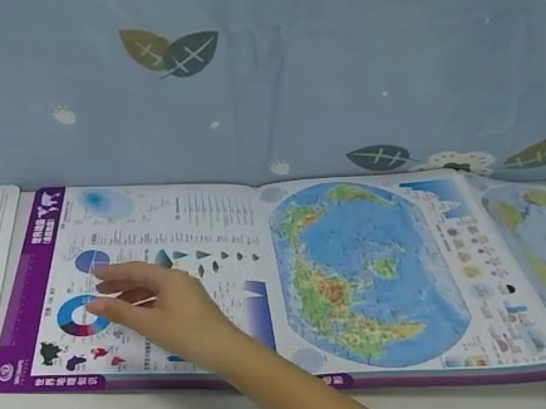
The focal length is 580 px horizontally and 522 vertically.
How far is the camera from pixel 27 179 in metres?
0.631

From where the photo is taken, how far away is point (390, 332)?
1.762ft

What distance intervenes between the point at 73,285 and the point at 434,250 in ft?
1.182

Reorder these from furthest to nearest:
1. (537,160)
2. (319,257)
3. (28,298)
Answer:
1. (537,160)
2. (319,257)
3. (28,298)

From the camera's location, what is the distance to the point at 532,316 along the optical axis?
56.1cm

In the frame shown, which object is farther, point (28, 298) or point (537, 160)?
point (537, 160)

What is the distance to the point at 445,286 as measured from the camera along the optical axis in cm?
58.4

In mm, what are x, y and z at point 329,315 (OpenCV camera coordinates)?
(50, 112, 547)

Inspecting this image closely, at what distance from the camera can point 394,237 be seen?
2.063 feet

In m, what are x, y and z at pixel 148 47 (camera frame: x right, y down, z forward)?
(-0.113, -0.160, 0.524)

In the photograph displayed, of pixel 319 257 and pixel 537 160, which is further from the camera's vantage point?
pixel 537 160

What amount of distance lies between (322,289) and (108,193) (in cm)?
26.5

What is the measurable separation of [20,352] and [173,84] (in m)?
0.312

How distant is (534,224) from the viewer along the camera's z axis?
26.98 inches

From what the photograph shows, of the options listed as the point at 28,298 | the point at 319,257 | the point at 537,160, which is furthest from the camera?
the point at 537,160

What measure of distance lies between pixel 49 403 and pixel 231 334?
17.3 cm

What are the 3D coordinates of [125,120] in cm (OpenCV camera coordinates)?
(-15.1, -9.7, 58.6)

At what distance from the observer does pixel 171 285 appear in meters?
0.424

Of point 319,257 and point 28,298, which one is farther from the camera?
point 319,257

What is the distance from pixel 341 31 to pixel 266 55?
0.225ft

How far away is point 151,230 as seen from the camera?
607mm

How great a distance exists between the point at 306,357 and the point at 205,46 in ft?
1.055

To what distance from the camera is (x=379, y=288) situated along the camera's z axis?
1.889 ft
